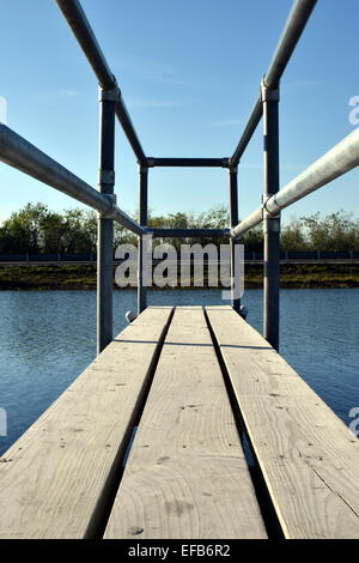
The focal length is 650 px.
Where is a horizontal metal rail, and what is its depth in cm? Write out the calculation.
Location: (188, 162)
Edge pixels: (147, 162), (229, 162)
Size in pixels = 229 - 147 = 82 px
Physical size ≈ 55.5 cm
Distance from the camera = focal length · physical size / size in pixels = 650 · 55.5 / 82 = 439.9 cm
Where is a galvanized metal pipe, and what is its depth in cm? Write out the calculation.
Location: (272, 221)
Edge pixels: (269, 89), (277, 350)
Size in pixels = √((277 - 269)² + (350 - 89)²) = 261 px
Physical size ≈ 114.5 cm
Distance from the camera = focal length · physical size / size in pixels = 650 · 114.5 / 261 = 285.2 cm
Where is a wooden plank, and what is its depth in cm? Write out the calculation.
Location: (187, 450)
Edge pixels: (184, 537), (189, 309)
Size in pixels = √((189 - 184)² + (537 - 309)²) = 228 px
Physical size ≈ 62.1 cm
Distance from the camera = focal length · physical size / size in pixels = 650 · 62.1 / 228 = 177.0 cm
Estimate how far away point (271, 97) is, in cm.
286.3
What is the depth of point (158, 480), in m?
1.71
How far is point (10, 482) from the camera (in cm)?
169.7
